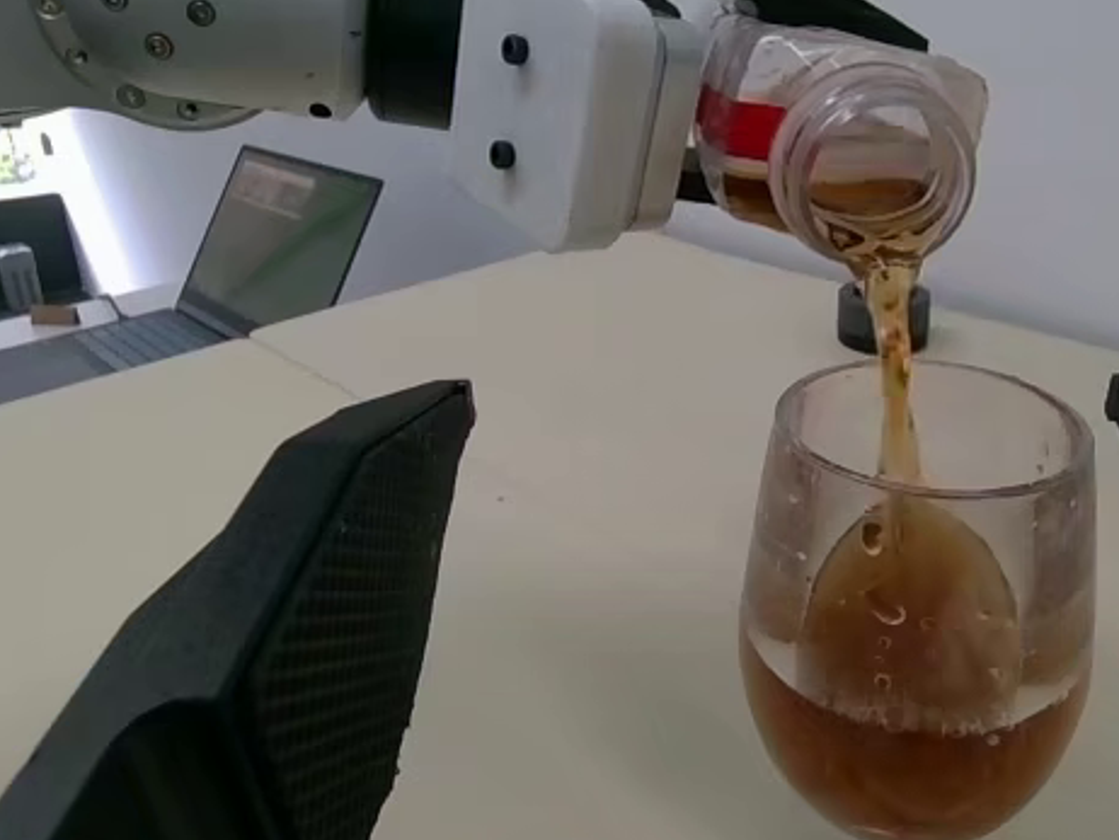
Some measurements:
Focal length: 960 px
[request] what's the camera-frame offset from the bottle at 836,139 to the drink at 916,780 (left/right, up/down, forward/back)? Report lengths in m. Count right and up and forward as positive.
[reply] (0.014, -0.112, 0.000)
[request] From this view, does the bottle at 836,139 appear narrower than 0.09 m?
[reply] yes
